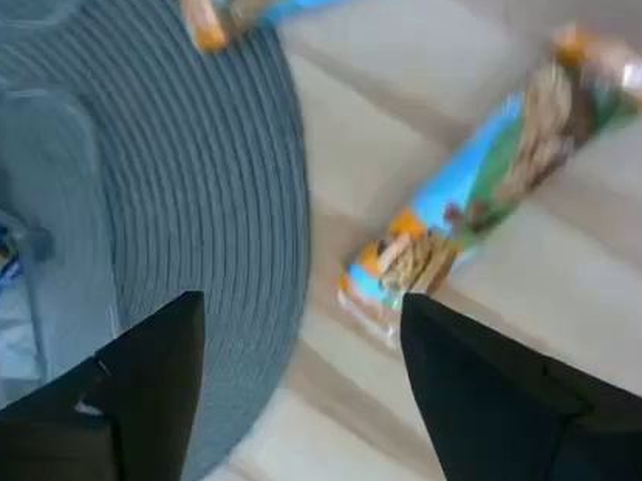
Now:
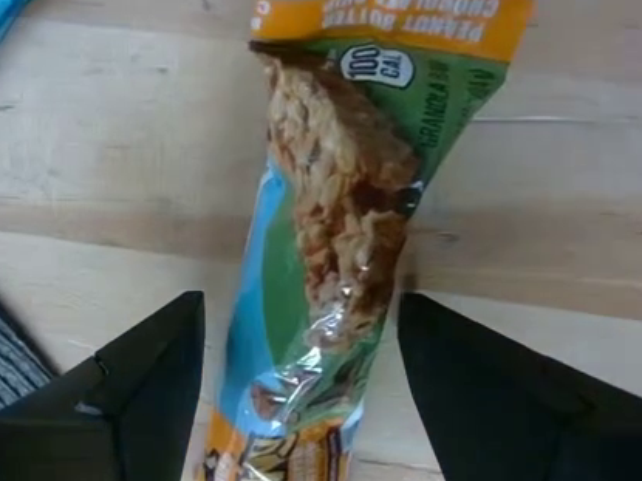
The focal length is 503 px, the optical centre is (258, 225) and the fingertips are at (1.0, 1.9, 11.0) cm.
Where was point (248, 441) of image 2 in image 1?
[428, 228]
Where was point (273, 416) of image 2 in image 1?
[450, 222]
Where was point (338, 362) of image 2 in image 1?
[498, 208]
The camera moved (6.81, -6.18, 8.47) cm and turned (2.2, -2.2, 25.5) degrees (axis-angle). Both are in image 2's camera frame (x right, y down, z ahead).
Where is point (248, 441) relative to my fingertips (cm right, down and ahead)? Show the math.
Same point in image 1: (428, 228)
Lens distortion: small
Corrected for the turn = (428, 228) rotated by (-2.2, 2.2, -25.5) degrees = (438, 168)
Disparity in y = 168 − 441 = -273 px
Pixels from centre = 168 − 225 = -57 px
Depth = (focal length × move down − pixels from centre × move ahead) / disparity = (503 × (-6.18) − (-57) × 8.47) / (-273) = (-3108.54 − (-482.79)) / (-273) = -2625.75 / (-273) = 9.6 cm
Right of the camera = (x − centre x) × depth / focal length = (248 − 258) × 9.6 / 503 = -0.2 cm
Down from the camera = (y − centre y) × depth / focal length = (441 − 225) × 9.6 / 503 = 4.1 cm
From the fingertips = (right, down, depth) − fingertips = (-0.2, 4.1, 9.6) − (1.0, 1.9, 11.0) = (-1.2, 2.2, -1.4) cm
Between the fingers? maybe
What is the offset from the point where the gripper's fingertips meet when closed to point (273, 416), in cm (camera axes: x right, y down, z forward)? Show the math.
Same point in image 1: (450, 222)
Lens distortion: small
Corrected for the turn = (450, 222) rotated by (-2.2, 2.2, -25.5) degrees = (455, 153)
Disparity in y = 153 − 416 = -263 px
Pixels from centre = 153 − 225 = -72 px
Depth = (focal length × move down − pixels from centre × move ahead) / disparity = (503 × (-6.18) − (-72) × 8.47) / (-263) = (-3108.54 − (-609.84)) / (-263) = -2498.7 / (-263) = 9.5 cm
Right of the camera = (x − centre x) × depth / focal length = (273 − 258) × 9.5 / 503 = 0.3 cm
Down from the camera = (y − centre y) × depth / focal length = (416 − 225) × 9.5 / 503 = 3.6 cm
From the fingertips = (right, down, depth) − fingertips = (0.3, 3.6, 9.5) − (1.0, 1.9, 11.0) = (-0.7, 1.7, -1.5) cm
Between the fingers? maybe
